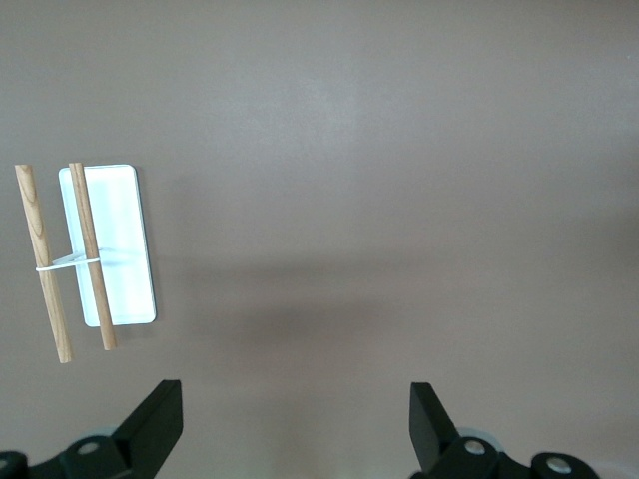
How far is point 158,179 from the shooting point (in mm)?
557

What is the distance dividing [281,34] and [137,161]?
270mm

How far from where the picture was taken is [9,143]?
0.54 m

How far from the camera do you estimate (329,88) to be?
0.55 m

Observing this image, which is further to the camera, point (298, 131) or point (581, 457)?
point (581, 457)

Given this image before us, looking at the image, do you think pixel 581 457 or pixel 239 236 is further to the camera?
pixel 581 457

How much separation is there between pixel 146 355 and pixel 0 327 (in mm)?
220

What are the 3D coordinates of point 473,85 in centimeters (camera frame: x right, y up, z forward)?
(21.8, 22.9, 55.5)

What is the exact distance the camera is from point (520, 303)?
2.033ft

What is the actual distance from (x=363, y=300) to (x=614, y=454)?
0.54 meters

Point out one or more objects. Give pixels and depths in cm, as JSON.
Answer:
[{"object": "rack", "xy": [95, 248], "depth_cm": 47.0}]

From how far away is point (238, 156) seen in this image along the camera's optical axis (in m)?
0.56

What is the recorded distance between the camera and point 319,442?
64.8 centimetres

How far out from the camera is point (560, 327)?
631 millimetres

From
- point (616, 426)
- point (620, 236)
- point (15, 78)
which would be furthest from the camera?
point (616, 426)

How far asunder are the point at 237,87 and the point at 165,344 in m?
0.40

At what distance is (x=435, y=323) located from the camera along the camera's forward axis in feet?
2.03

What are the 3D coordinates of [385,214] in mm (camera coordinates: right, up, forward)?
(95, 45, 583)
